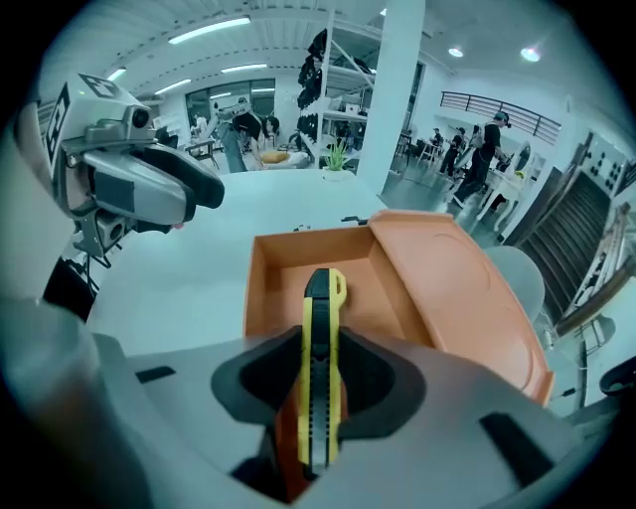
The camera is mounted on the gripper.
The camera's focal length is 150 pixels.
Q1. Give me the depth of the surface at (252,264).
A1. 12.3cm.

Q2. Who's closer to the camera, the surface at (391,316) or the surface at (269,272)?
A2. The surface at (391,316).

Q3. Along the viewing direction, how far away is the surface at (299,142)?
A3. 278.9cm.

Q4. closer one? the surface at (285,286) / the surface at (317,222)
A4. The surface at (285,286).

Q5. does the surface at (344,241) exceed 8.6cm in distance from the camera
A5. Yep.

